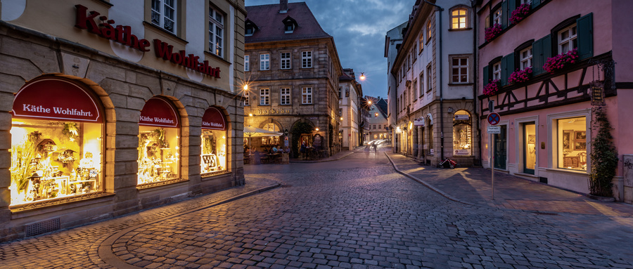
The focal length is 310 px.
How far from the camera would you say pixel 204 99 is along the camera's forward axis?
10562 mm

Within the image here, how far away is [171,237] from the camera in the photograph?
5648 millimetres

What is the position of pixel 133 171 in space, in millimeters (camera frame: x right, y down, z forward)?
(-4548, 929, 7836)

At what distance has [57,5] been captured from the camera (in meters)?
6.08

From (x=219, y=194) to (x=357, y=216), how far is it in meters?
5.16

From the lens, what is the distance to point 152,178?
8906 millimetres

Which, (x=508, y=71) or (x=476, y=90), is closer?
(x=508, y=71)

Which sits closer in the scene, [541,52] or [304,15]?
[541,52]

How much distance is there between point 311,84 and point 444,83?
13372mm

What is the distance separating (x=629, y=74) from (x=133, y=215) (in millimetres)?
13914

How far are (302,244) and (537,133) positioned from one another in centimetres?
1220

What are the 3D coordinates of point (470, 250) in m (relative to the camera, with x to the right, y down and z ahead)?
(2.40, 1.81, 4.91)

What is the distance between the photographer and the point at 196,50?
403 inches

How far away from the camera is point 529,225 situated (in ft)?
21.3

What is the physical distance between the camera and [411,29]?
25375mm

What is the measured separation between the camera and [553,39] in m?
11.8

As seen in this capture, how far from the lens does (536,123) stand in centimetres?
1292

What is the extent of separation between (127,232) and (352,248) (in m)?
4.25

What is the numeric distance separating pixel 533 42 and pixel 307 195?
11132 mm

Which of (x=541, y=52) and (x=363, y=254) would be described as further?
(x=541, y=52)

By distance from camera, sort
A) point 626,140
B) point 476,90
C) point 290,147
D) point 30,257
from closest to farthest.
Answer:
point 30,257, point 626,140, point 476,90, point 290,147

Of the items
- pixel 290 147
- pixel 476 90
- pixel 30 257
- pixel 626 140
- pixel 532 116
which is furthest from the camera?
pixel 290 147

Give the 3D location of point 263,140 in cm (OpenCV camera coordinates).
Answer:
(-511, 54, 3025)
